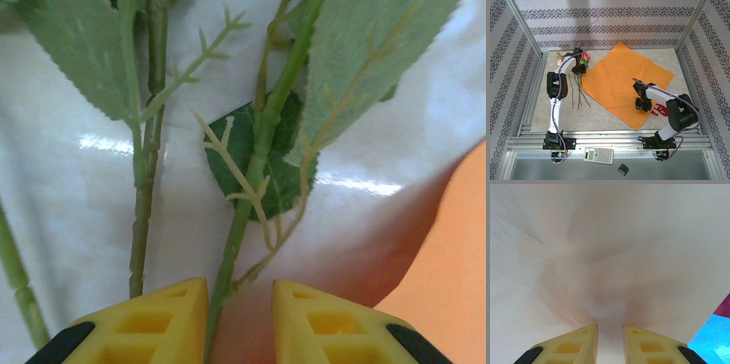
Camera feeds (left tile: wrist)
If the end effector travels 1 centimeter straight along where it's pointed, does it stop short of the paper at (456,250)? yes
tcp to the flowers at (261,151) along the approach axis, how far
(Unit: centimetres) 1.7 centimeters
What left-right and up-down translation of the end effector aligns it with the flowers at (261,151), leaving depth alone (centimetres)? right 0.6 centimeters and up 4.1 centimeters
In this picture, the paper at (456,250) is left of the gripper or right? right
